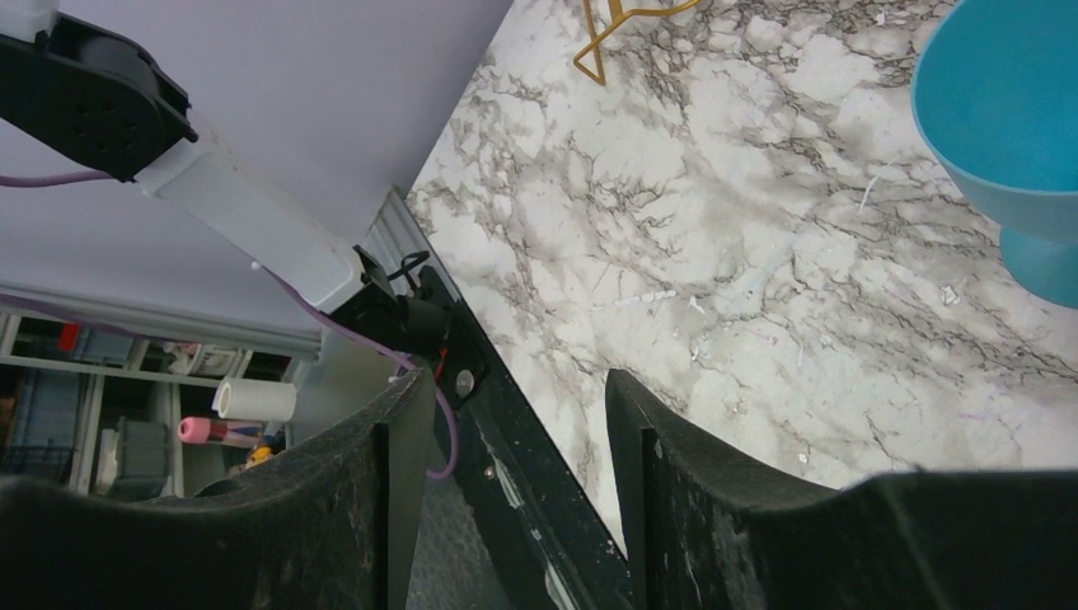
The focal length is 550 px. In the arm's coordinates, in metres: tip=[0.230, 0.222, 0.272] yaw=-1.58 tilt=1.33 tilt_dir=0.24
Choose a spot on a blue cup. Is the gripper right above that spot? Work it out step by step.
Blue cup: pixel (997, 73)
Spot straight below the gripper: (845, 448)
Offset right in the image: about 0.114 m
Offset up in the image: about 0.111 m
Image right, in the arm's axes = (cos(yaw), sin(yaw)) = (cos(-1.58), sin(-1.58)) = (-0.009, -1.000)
Image up, in the arm's axes = (-sin(yaw), cos(yaw)) = (1.000, -0.009)
Move = offset right * image right + offset up * image up = 0.114 * (-0.009, -1.000) + 0.111 * (1.000, -0.009) = (0.110, -0.115) m
Goal = tip + move = (0.230, 0.222) + (0.110, -0.115) = (0.340, 0.107) m
Distance to move = sqrt(0.110^2 + (-0.115)^2) = 0.159 m
Lined up (within 0.02 m)? 0.159 >= 0.02, so no
